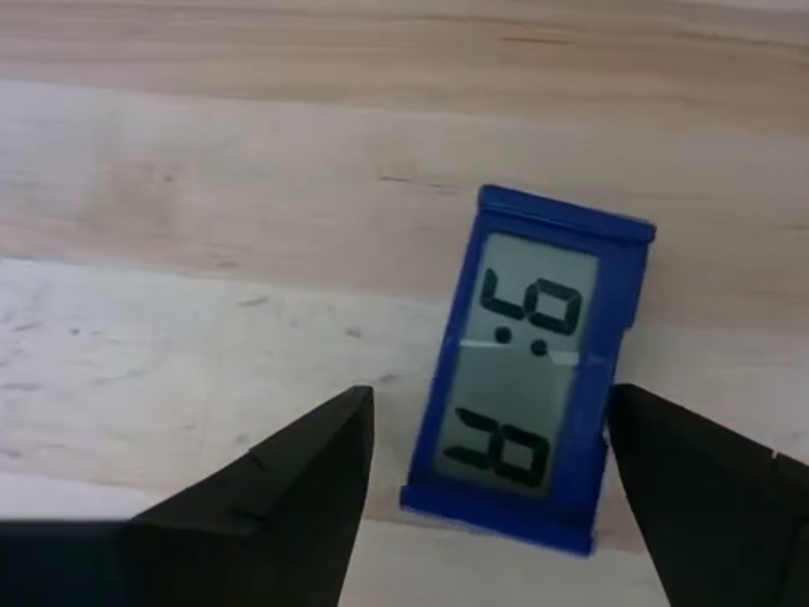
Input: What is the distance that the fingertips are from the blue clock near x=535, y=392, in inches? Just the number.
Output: 0.6
